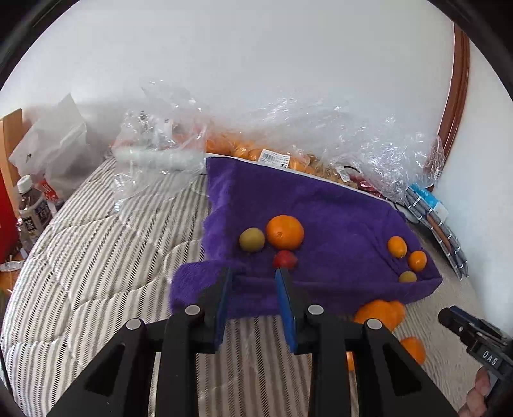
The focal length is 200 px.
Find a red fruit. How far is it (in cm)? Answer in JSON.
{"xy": [284, 259], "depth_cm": 17.5}
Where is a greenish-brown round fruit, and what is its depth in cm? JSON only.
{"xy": [252, 241], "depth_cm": 18.6}
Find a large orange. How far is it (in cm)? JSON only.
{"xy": [284, 230], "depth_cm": 19.6}
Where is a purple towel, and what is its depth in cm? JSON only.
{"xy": [346, 268], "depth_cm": 21.1}
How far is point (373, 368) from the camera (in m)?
0.041
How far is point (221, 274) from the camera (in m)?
0.106
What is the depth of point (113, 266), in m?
0.145
